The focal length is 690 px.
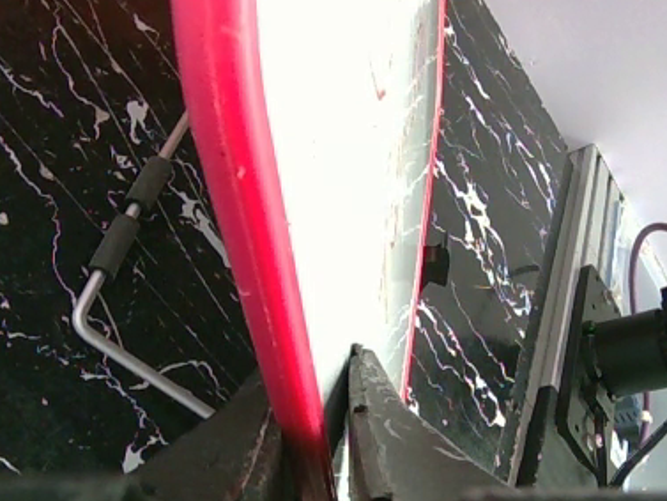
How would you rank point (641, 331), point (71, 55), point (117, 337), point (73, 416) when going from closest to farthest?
1. point (73, 416)
2. point (117, 337)
3. point (71, 55)
4. point (641, 331)

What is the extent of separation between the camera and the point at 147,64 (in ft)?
1.006

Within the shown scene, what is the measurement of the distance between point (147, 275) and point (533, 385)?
0.324 metres

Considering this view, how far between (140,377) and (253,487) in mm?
184

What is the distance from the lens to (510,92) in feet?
2.122

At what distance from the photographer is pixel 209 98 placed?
0.224 feet

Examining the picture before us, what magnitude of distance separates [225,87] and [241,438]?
0.164 feet

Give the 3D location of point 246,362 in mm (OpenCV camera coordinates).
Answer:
(-37, 48, 295)

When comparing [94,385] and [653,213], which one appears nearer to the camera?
[94,385]

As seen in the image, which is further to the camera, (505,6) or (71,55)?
(505,6)

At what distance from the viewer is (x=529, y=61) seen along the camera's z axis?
74.1cm

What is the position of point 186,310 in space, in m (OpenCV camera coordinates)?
(-0.060, 0.024, 0.279)

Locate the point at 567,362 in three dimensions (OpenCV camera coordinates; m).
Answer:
(0.179, 0.085, 0.526)

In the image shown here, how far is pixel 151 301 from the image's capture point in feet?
0.876

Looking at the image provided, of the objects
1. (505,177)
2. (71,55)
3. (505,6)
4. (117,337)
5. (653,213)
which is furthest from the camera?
(653,213)

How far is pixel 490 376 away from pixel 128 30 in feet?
0.988

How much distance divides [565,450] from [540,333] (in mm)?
93

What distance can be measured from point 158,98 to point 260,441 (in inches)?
9.44

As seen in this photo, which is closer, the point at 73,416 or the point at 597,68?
the point at 73,416

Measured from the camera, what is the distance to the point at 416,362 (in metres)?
0.389

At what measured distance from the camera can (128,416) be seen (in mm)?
244

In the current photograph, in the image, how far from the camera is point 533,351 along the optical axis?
51.2 centimetres

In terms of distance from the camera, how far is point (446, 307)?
0.435 m
